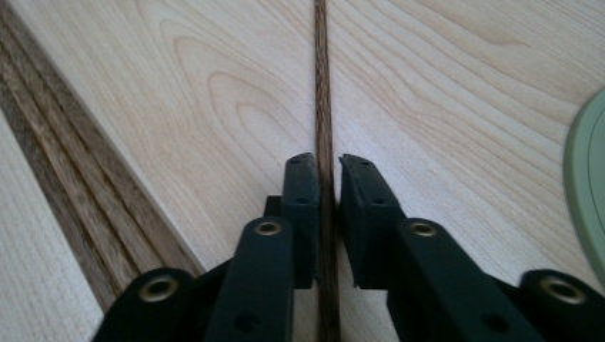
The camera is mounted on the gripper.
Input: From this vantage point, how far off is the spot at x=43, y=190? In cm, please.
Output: That's 11.2cm.
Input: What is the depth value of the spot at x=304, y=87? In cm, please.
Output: 13.6cm from the camera.
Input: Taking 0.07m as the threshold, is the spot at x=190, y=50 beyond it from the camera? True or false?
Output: true
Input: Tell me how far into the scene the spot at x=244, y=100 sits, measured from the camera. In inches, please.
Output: Somewhere near 5.2in.
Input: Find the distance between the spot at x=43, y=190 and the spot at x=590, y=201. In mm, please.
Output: It's about 197mm.
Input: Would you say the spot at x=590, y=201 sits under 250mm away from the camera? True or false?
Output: true
